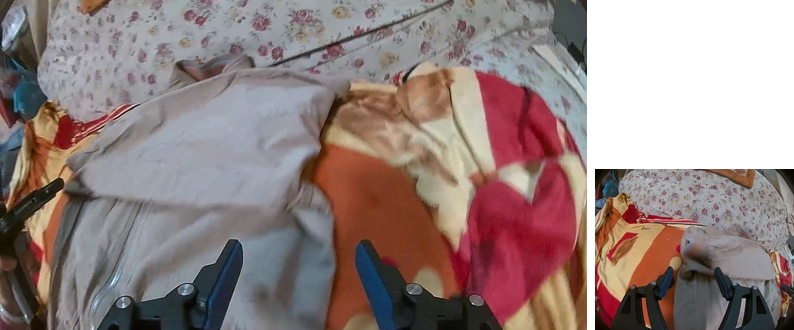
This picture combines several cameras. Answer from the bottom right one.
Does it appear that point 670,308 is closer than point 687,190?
Yes

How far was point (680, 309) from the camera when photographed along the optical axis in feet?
0.34

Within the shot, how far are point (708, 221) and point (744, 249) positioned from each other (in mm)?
193

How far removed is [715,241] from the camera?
19.3cm

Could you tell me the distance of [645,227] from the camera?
0.904 feet

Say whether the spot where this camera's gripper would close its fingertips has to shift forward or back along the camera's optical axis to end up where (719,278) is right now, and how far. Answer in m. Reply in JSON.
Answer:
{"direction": "back", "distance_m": 0.038}

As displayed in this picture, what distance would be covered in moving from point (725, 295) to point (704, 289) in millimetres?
80

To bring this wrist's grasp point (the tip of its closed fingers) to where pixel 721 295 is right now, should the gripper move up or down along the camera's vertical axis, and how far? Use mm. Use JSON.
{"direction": "down", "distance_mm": 57}

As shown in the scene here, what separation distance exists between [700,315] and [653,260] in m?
0.16

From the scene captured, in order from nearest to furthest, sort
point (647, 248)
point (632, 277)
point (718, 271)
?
point (718, 271) → point (632, 277) → point (647, 248)

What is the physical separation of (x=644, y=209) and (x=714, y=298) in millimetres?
464

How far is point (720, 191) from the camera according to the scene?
267 millimetres

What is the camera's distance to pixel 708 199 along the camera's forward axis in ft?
0.93

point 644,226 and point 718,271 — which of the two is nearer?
point 718,271

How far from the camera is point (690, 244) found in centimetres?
16.3

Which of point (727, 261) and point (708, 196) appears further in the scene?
point (708, 196)

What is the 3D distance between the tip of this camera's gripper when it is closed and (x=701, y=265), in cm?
3.1

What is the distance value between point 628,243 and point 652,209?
21.0 cm

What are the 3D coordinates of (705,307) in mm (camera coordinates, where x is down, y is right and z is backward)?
(107, 22, -112)

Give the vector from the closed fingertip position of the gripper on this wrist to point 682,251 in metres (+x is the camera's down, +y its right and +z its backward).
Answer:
(-0.032, -0.028, -0.056)

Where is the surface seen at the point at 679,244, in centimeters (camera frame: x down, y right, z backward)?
(-1.8, -4.2, -23.3)

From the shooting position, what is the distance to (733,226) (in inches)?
11.94

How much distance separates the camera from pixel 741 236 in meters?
0.32

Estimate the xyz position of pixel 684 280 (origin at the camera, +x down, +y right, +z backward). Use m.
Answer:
(0.059, -0.019, -0.141)

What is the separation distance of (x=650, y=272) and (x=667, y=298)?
7.0 centimetres

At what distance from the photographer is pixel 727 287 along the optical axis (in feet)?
0.23

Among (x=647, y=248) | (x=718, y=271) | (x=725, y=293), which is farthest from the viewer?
(x=647, y=248)
